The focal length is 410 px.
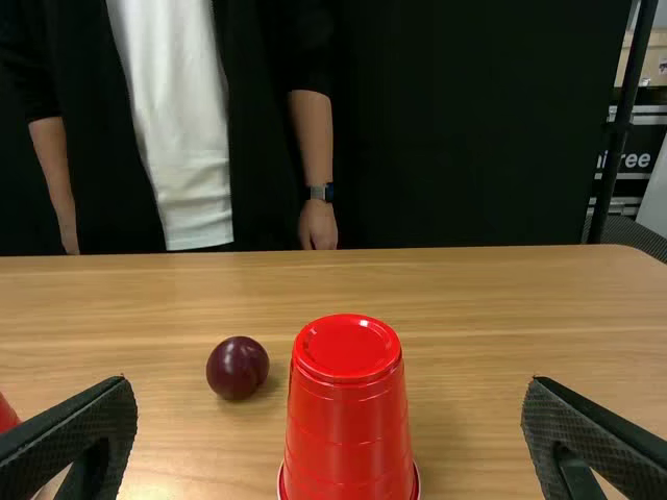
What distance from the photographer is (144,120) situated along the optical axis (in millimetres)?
605

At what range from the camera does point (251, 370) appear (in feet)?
1.115

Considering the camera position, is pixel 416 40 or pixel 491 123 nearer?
pixel 416 40

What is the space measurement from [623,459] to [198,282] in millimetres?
539

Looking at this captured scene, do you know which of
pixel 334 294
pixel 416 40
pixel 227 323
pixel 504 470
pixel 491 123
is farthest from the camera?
pixel 491 123

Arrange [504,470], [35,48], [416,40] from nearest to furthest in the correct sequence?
[504,470] < [35,48] < [416,40]

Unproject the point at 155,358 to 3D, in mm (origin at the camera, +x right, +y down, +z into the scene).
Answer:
(-173, 108, 406)

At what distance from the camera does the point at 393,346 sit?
216mm

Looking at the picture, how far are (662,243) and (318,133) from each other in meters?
1.771

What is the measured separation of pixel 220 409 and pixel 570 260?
20.35 inches

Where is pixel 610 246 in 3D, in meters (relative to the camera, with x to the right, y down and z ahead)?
(0.439, -0.008, 0.621)

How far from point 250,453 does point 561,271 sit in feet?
1.541

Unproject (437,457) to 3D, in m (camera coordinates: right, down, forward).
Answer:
(0.080, 0.150, 0.292)

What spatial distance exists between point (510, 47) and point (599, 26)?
17.5 centimetres

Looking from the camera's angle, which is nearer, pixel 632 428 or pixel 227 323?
pixel 632 428

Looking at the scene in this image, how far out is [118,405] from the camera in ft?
0.291

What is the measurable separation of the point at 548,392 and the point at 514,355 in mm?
346

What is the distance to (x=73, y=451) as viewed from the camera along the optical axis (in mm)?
74

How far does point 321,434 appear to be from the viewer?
202 millimetres

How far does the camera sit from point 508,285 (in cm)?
52.1

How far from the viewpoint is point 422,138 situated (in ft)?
2.635

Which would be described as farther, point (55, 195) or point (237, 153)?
point (55, 195)

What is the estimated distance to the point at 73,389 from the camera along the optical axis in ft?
1.208
